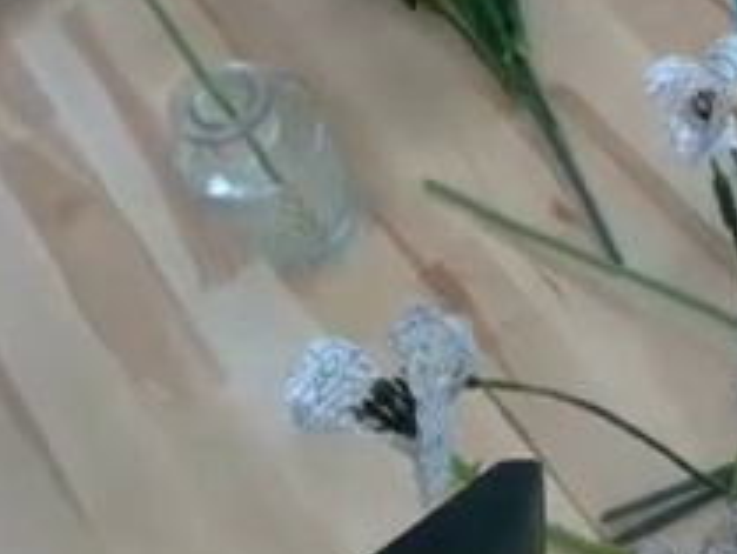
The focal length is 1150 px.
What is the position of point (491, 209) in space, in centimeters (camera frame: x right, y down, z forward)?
(6.1, -3.3, 56.7)

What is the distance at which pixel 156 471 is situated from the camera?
564 mm

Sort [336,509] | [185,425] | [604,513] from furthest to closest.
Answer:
[185,425], [336,509], [604,513]

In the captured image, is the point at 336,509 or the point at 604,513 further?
the point at 336,509

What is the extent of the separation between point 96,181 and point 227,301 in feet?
0.39

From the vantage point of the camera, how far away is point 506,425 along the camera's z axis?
51.2 cm

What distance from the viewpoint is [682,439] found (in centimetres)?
47.7

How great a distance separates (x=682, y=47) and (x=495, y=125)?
10.4 centimetres

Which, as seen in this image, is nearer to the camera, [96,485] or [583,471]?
[583,471]

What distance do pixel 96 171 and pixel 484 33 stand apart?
0.724ft

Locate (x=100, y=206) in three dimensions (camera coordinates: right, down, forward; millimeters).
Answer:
(-134, -36, 658)

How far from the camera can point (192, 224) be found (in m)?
0.63

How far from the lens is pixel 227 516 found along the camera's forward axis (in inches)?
21.23

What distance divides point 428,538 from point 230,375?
0.49m

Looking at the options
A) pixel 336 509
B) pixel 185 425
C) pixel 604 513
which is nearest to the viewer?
pixel 604 513

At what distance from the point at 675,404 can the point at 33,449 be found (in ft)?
1.00

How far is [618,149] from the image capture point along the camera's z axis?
56.2 cm

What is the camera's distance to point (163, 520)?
550 mm

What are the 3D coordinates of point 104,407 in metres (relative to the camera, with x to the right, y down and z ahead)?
(-0.120, 0.063, 0.593)

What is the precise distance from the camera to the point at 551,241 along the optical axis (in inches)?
21.53

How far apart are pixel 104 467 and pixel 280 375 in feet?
0.30

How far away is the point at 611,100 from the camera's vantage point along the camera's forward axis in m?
0.58

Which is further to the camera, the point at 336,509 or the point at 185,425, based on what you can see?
the point at 185,425
